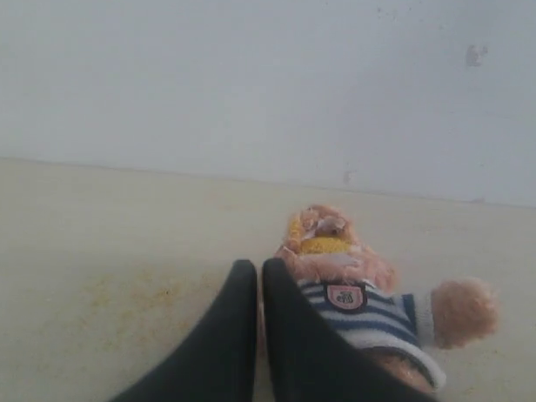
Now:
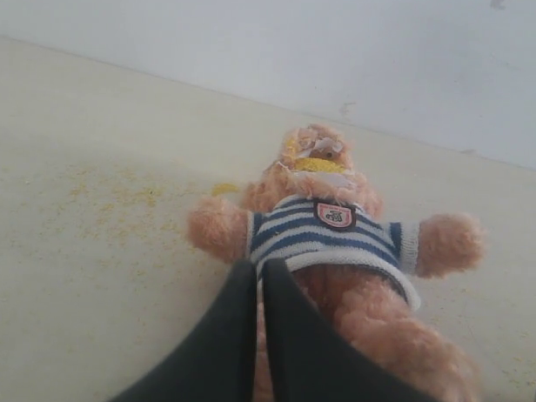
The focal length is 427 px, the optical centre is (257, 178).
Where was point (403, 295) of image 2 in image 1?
[424, 373]
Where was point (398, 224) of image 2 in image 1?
[411, 296]
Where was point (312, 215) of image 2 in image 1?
[323, 299]
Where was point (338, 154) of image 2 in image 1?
[342, 230]
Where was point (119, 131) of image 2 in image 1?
[133, 234]
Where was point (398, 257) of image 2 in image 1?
[414, 332]
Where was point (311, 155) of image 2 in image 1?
[315, 234]
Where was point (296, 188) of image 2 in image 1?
[304, 272]
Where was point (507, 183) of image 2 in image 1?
[522, 228]
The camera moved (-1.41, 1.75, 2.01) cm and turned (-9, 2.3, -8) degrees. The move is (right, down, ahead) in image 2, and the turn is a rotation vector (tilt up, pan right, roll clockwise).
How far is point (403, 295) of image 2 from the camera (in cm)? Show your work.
In image 1: (424, 373)
Lens distortion: small
Corrected for the turn = (424, 373) rotated by (9, -2.3, 8) degrees = (373, 313)
Shift in x = 373 − 403 = -30 px
Pixels from centre = 373 − 257 = 116 px
Depth = (focal length × move right − pixels from centre × move ahead) / shift = (427 × (-1.41) − 116 × 2.01) / (-30) = (-602.07 − 233.16) / (-30) = -835.23 / (-30) = 27.8 cm
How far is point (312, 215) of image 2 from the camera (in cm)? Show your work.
In image 1: (323, 299)
Lens distortion: small
Corrected for the turn = (323, 299) rotated by (9, -2.3, 8) degrees = (291, 235)
Shift in x = 291 − 312 = -21 px
Pixels from centre = 291 − 257 = 34 px
Depth = (focal length × move right − pixels from centre × move ahead) / shift = (427 × (-1.41) − 34 × 2.01) / (-21) = (-602.07 − 68.34) / (-21) = -670.41 / (-21) = 31.9 cm
